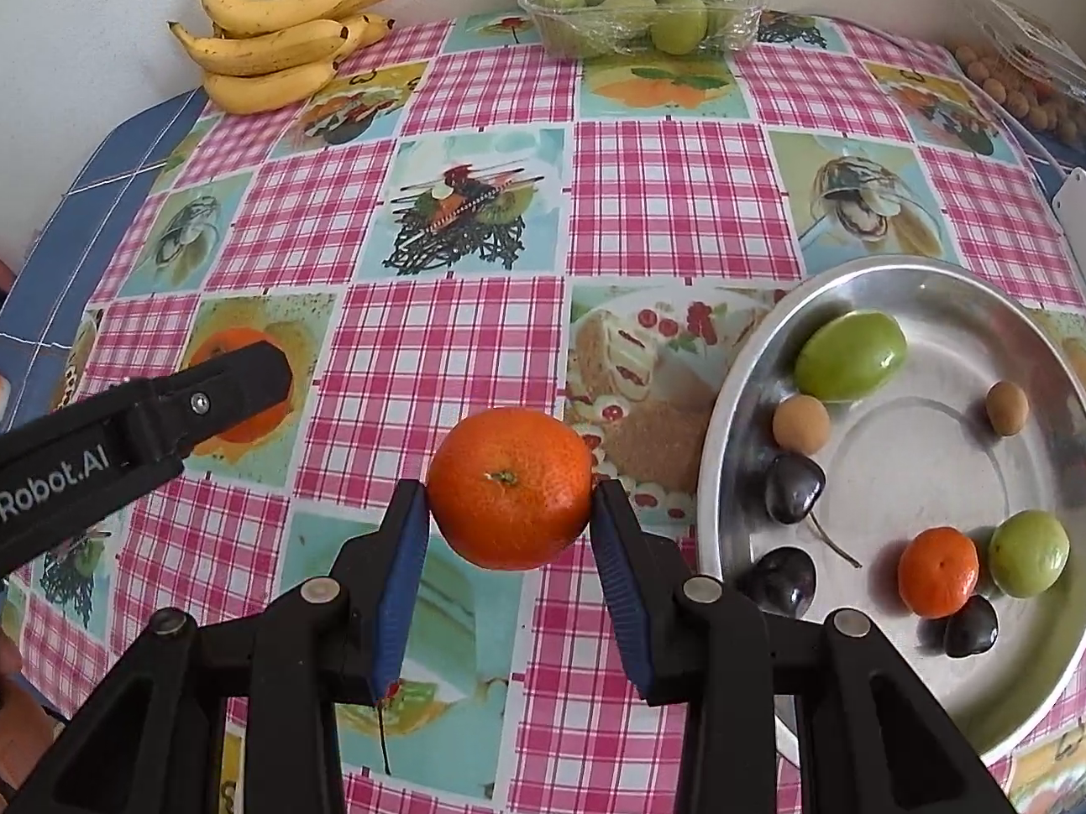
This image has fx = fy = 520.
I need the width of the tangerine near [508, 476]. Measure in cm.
~3.7 centimetres
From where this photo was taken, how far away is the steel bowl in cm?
~17.7 centimetres
